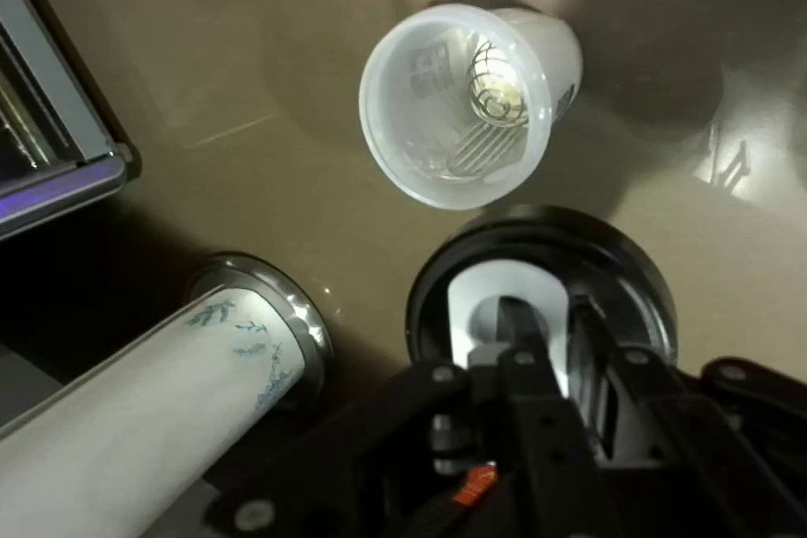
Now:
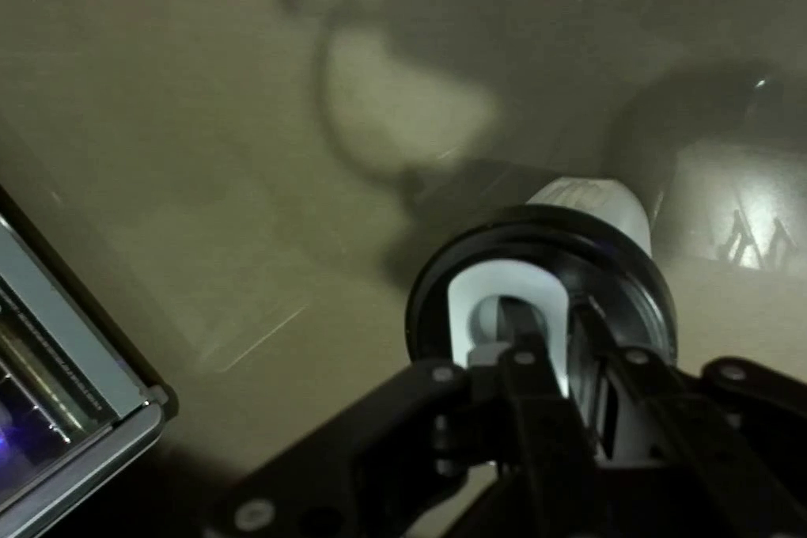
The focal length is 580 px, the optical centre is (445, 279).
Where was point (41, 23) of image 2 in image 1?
out of view
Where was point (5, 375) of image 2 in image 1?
out of view
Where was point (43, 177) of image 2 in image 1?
out of view
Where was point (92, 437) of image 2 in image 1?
[57, 169]
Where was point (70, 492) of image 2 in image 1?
[32, 209]
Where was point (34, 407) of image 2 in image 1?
[5, 125]
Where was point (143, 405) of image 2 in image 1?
[108, 154]
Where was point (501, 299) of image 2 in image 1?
moved
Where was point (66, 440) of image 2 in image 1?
[32, 164]
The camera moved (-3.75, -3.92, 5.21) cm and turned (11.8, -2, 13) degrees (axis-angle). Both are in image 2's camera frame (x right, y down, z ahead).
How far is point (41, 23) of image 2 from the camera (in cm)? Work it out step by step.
Match in image 1: out of view, so can't triangulate
Depth: about 41.2 cm
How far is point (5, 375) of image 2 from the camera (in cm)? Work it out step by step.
Match in image 1: out of view, so can't triangulate
Depth: about 43.4 cm
